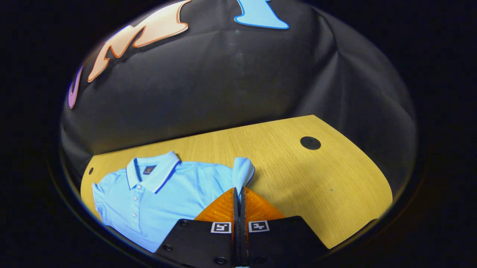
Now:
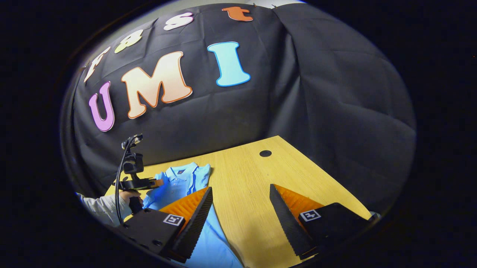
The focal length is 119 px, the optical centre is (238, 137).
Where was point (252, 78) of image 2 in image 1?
[292, 28]
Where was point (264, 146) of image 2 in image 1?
[302, 129]
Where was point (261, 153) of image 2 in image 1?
[302, 142]
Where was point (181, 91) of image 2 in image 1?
[168, 29]
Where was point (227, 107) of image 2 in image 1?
[248, 53]
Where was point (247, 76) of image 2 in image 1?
[284, 25]
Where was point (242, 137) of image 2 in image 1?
[264, 111]
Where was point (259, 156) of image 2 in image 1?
[301, 146]
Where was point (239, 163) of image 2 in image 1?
[267, 160]
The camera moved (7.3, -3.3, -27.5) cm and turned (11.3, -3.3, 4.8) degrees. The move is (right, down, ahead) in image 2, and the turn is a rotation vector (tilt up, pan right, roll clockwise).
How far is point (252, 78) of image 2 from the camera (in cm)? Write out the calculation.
Same point in image 1: (292, 28)
Lens distortion: too large to triangulate
Depth by eye ≈ 51.6 cm
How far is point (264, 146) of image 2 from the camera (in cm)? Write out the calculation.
Same point in image 1: (302, 129)
Lens distortion: too large to triangulate
Depth by eye ≈ 57.4 cm
